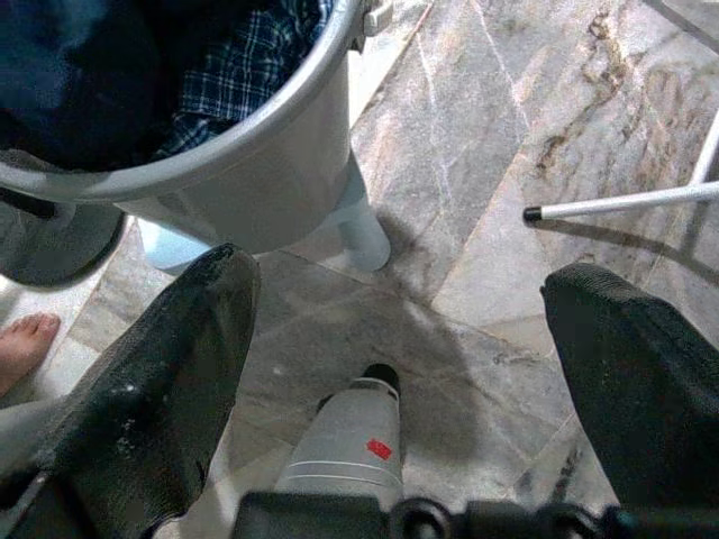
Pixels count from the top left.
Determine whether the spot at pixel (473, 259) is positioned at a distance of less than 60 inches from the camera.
yes
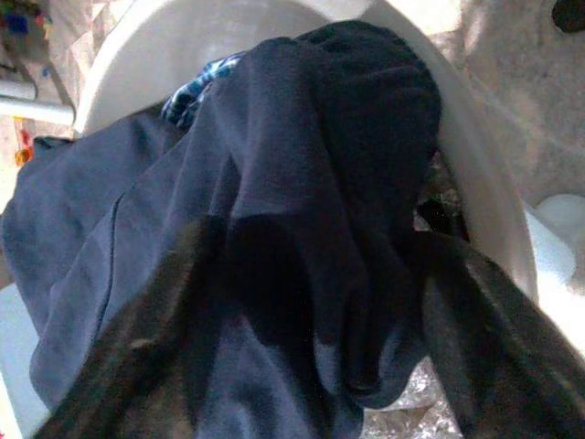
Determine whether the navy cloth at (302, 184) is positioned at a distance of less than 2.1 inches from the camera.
no
